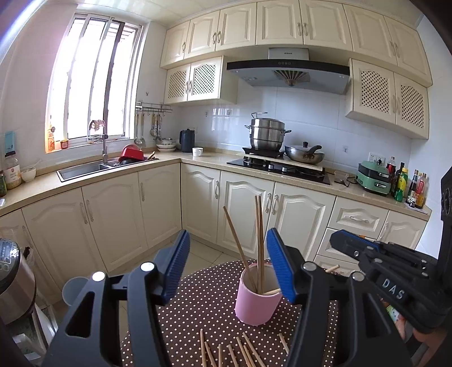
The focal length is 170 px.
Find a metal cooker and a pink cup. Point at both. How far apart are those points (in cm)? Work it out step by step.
Metal cooker: at (267, 133), depth ≈ 119.2 cm
Pink cup: at (254, 308), depth ≈ 23.4 cm
Offset across the image ≈ 65.2 cm
Depth offset = 119.2 − 23.4 = 95.8 cm
Total distance = √(offset across the image² + depth offset²) = √(65.2² + 95.8²) = 115.9 cm
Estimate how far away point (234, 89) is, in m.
1.50
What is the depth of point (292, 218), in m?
1.05
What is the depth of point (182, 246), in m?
0.10
